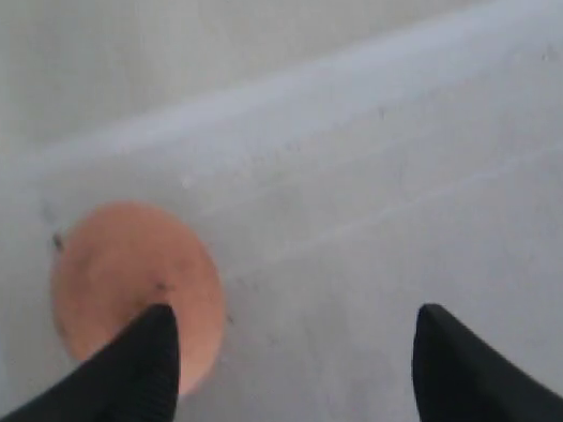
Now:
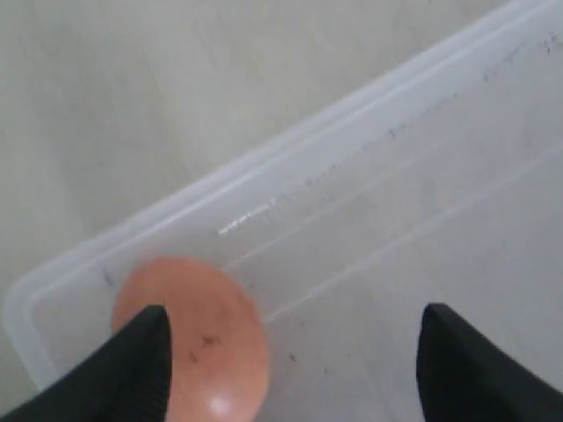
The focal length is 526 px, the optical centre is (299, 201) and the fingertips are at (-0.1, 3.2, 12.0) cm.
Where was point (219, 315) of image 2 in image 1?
[178, 265]
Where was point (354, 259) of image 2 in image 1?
[317, 233]
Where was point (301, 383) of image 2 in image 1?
[246, 351]
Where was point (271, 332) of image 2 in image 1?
[223, 294]
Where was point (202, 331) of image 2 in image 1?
[157, 277]
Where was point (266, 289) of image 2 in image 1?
[225, 248]
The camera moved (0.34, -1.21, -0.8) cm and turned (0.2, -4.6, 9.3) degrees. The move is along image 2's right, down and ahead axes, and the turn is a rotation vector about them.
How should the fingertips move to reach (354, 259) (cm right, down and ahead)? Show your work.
Same point in image 1: (317, 233)
Lens distortion: small
Corrected for the turn = (317, 233) rotated by (-0.2, 4.6, -9.3) degrees = (364, 228)
Disparity in y = 228 - 259 = -31 px
Pixels from centre = 228 - 201 = 27 px
Depth = (focal length * move down - pixels from centre * move ahead) / disparity = (526 * (-1.21) - 27 * (-0.8)) / (-31) = (-636.46 - (-21.6)) / (-31) = -614.86 / (-31) = 19.8 cm
Right of the camera = (x - centre x) * depth / focal length = (354 - 299) * 19.8 / 526 = 2.1 cm
Down from the camera = (y - centre y) * depth / focal length = (259 - 201) * 19.8 / 526 = 2.2 cm
From the fingertips = (right, down, depth) - fingertips = (2.1, 2.2, 19.8) - (-0.1, 3.2, 12.0) = (2.2, -1.0, 7.8) cm
Between the fingers? no
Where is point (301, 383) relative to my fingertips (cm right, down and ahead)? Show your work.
Same point in image 1: (246, 351)
Lens distortion: small
Corrected for the turn = (246, 351) rotated by (-0.2, 4.6, -9.3) degrees = (313, 356)
Disparity in y = 356 - 383 = -27 px
Pixels from centre = 356 - 201 = 155 px
Depth = (focal length * move down - pixels from centre * move ahead) / disparity = (526 * (-1.21) - 155 * (-0.8)) / (-27) = (-636.46 - (-124)) / (-27) = -512.46 / (-27) = 19.0 cm
Right of the camera = (x - centre x) * depth / focal length = (301 - 299) * 19.0 / 526 = 0.1 cm
Down from the camera = (y - centre y) * depth / focal length = (383 - 201) * 19.0 / 526 = 6.6 cm
From the fingertips = (right, down, depth) - fingertips = (0.1, 6.6, 19.0) - (-0.1, 3.2, 12.0) = (0.2, 3.4, 7.0) cm
Between the fingers? no
